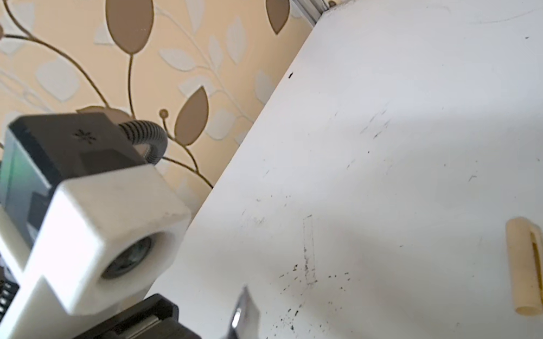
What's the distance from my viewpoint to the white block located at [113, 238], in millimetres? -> 79 mm
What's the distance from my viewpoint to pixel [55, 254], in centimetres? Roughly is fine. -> 8 cm
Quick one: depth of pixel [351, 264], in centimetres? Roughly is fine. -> 33 cm
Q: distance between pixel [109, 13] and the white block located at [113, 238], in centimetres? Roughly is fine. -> 65 cm
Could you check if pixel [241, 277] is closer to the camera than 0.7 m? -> Yep
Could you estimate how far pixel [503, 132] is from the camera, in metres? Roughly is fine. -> 0.31 m
